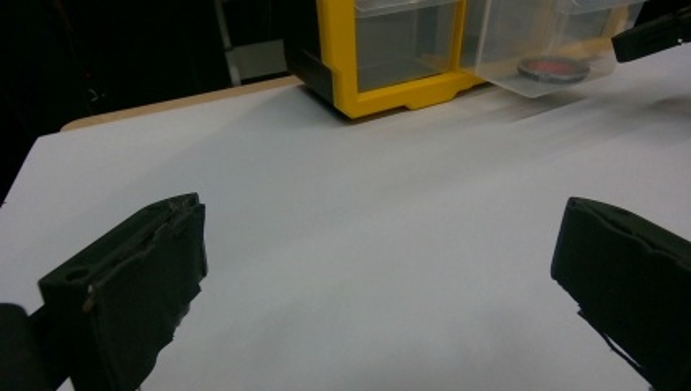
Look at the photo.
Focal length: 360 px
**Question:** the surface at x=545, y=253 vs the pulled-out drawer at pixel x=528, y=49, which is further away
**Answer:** pulled-out drawer at pixel x=528, y=49

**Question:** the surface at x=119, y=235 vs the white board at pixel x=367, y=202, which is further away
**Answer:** white board at pixel x=367, y=202

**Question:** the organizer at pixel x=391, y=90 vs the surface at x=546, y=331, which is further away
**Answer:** organizer at pixel x=391, y=90

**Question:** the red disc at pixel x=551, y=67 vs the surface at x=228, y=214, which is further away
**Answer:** red disc at pixel x=551, y=67

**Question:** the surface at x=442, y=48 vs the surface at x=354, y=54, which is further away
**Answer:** surface at x=442, y=48

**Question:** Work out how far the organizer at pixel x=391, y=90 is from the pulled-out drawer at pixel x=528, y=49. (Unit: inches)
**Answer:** 4.7

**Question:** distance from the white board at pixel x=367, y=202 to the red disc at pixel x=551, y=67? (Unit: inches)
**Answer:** 7.8

